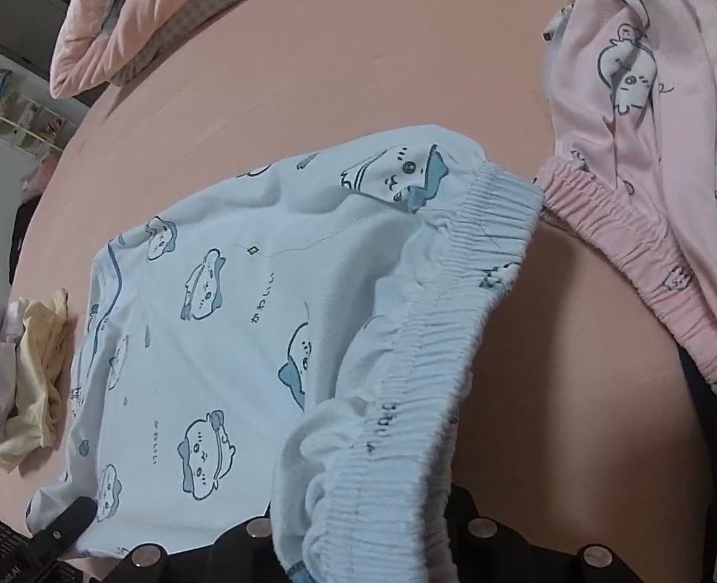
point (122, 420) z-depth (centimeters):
19.8
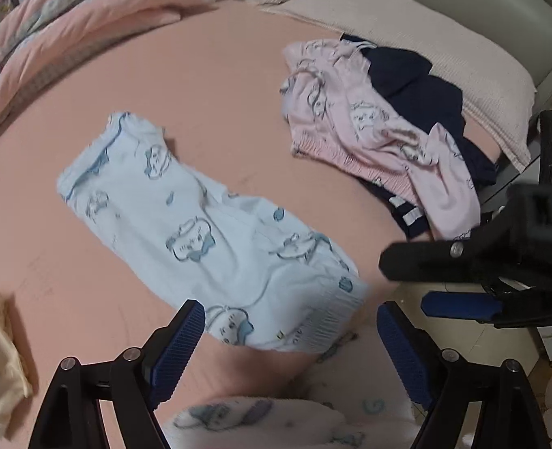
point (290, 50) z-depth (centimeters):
34.0
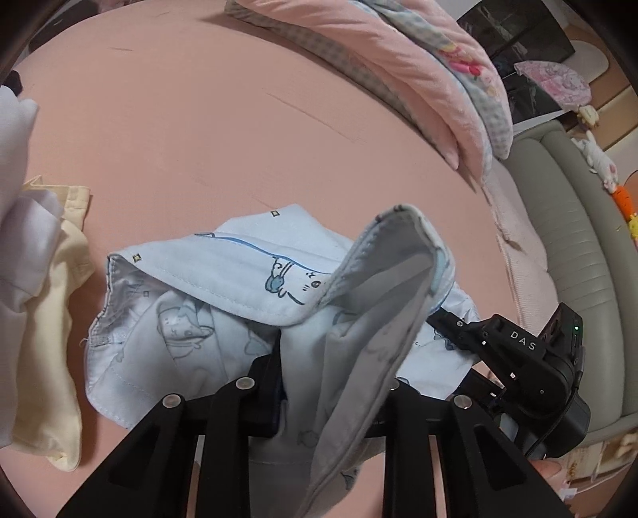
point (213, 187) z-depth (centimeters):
19.1
